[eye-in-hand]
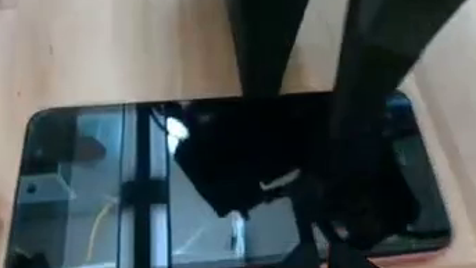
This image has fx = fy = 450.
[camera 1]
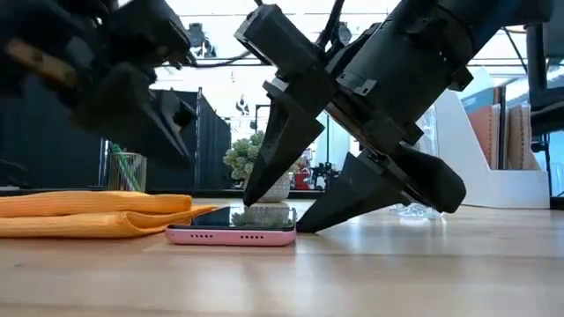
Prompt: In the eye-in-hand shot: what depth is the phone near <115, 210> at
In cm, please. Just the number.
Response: 15.9

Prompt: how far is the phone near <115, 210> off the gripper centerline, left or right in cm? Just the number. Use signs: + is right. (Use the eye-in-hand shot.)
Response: -7.0

